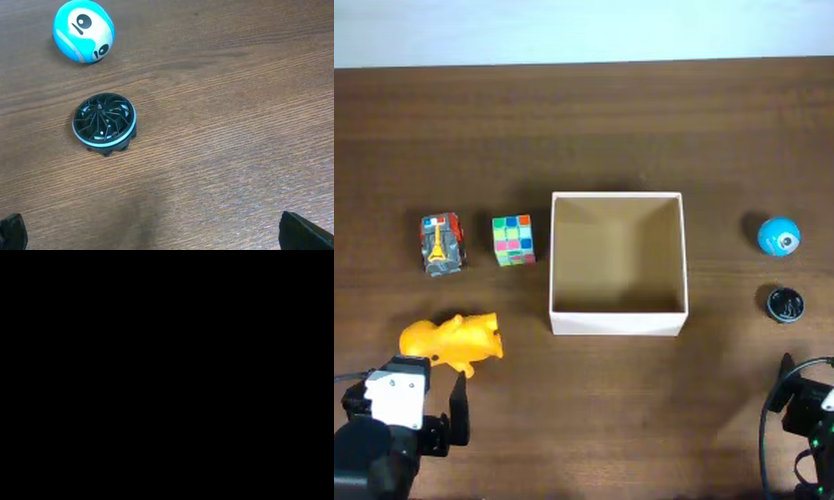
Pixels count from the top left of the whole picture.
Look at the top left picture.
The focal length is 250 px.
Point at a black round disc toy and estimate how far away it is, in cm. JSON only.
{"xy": [102, 122], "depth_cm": 19.8}
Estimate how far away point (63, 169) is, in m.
0.210
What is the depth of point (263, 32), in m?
0.277
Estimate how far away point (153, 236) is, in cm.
17.7
